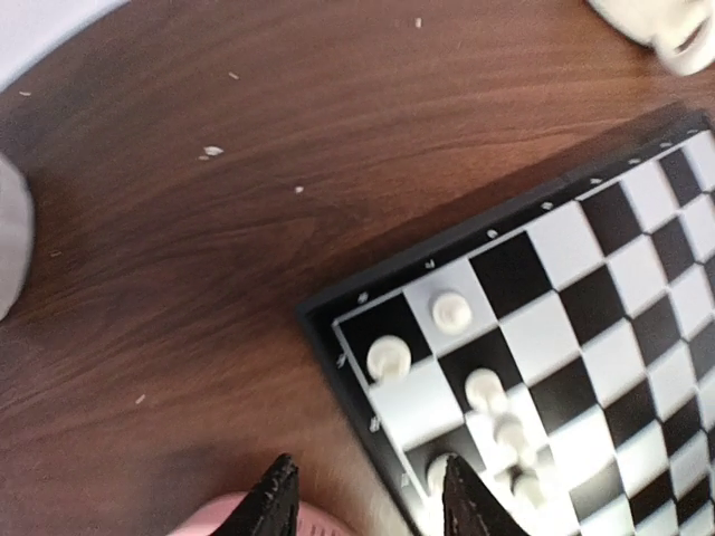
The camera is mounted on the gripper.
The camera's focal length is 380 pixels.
Input: does pixel (514, 142) exceed 30 cm in distance from the camera
Reply YES or NO.
Output: NO
Input: Less than 9 cm from the camera: is that where pixel (473, 238) is? Reply YES or NO.
Output: NO
Input: Depth reading at pixel (663, 487)?
Output: 14.8 cm
Input: If I'm looking through this camera, how far away is pixel (636, 375)?
Output: 15.3 cm
Input: What distance separates pixel (673, 278) from the camera?
Output: 15.5 cm
Input: Determine the distance from pixel (473, 238) to pixel (636, 375).
Output: 11.3 cm
Input: Kindly provide the distance between pixel (640, 508) and pixel (514, 142).
Output: 22.1 cm
